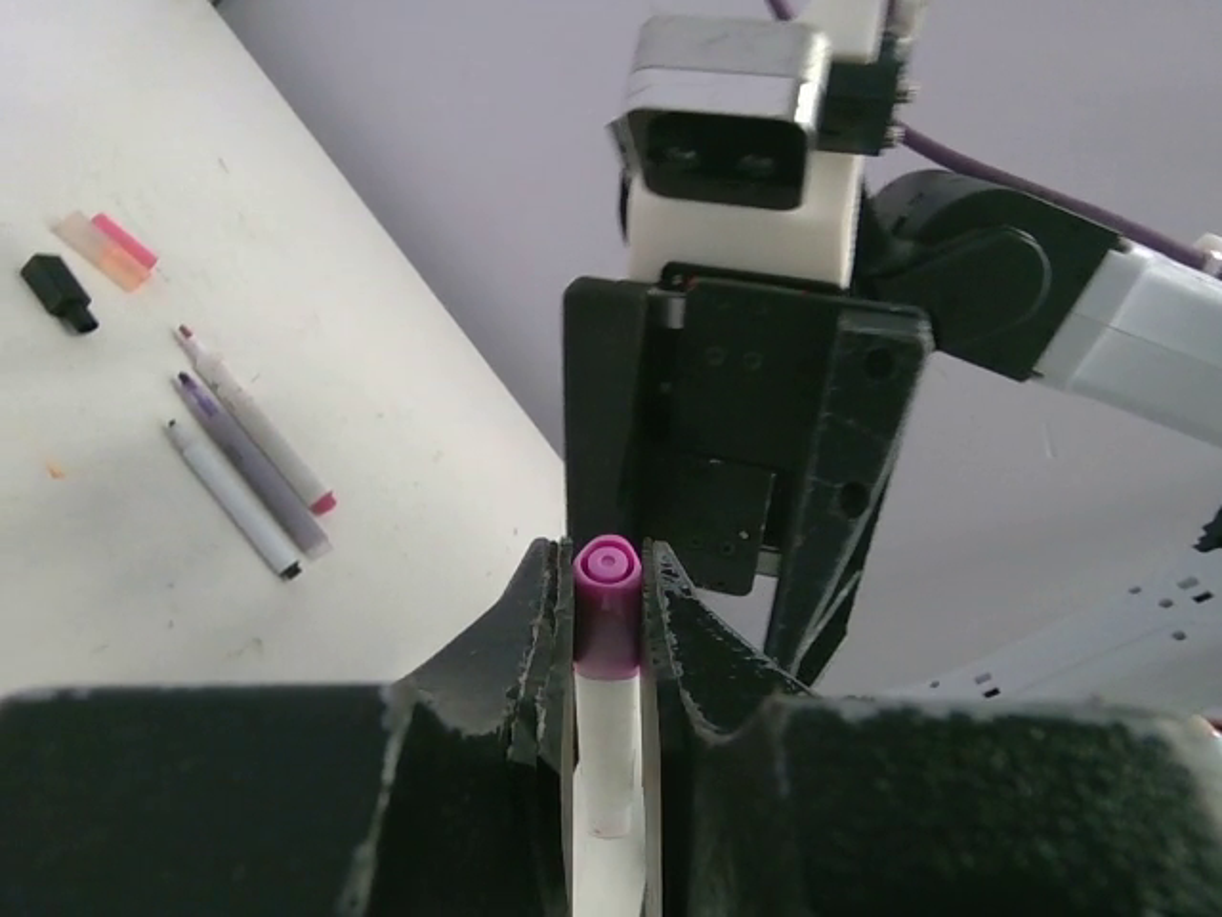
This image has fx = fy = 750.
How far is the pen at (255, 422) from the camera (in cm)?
35.9
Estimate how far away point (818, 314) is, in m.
0.181
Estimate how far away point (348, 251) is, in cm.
56.7
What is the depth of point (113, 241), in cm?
34.4
